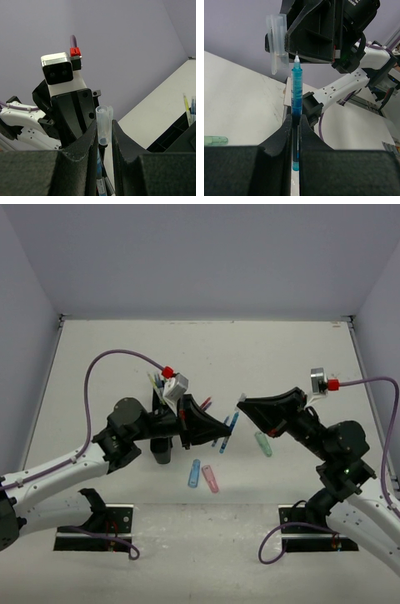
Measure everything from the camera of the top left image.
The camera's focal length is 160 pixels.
distance camera the black organiser seen at (185,135)
Report lengths in centimeters.
about 40.3 cm
How far from the camera would you say the point at (165,63) is? Report lengths in centimeters.
about 88.5 cm
Given the point at (64,96) and the point at (183,83), return the one closer to the camera.
the point at (64,96)
farther from camera: the point at (179,24) or the point at (163,128)?
the point at (179,24)
How far away from the viewer does the point at (173,80) sit? Report lengths in centimeters.
about 80.7 cm
